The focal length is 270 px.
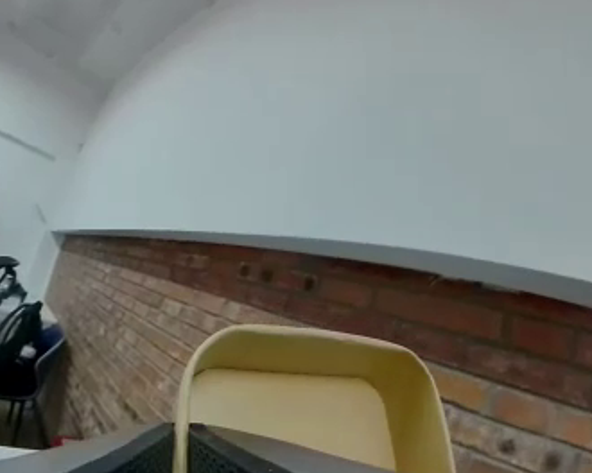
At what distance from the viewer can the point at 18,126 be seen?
1.66 meters

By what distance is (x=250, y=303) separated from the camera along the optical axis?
2.235 feet

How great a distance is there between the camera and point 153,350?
0.77 meters

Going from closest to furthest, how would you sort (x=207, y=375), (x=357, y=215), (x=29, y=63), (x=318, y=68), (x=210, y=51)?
(x=207, y=375), (x=357, y=215), (x=318, y=68), (x=210, y=51), (x=29, y=63)

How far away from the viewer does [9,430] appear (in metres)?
0.73

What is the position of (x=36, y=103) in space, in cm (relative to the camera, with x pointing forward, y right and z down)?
(179.8, -234.5, -151.4)

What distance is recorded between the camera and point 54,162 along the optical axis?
197.5cm

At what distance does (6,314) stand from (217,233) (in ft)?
5.57

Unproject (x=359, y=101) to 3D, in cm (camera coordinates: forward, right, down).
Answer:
(59.4, 14.5, -28.3)

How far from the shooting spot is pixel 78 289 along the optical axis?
51.92 inches

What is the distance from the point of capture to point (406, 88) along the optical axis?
1.807ft

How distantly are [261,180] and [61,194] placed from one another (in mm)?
2594

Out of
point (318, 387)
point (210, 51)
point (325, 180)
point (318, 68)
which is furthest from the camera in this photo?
point (210, 51)

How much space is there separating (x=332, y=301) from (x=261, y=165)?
0.35m

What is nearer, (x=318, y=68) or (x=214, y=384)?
(x=214, y=384)

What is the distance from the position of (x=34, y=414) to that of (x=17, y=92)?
295.6 cm

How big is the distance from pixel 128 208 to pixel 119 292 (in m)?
0.41

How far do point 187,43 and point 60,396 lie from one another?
90.80 inches

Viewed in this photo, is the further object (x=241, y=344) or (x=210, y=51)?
(x=210, y=51)

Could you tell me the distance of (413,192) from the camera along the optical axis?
1.507ft

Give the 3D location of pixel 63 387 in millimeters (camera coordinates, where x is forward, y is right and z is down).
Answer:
(974, -1250, 843)

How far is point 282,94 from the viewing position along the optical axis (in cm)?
73.7

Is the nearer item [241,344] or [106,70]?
[241,344]
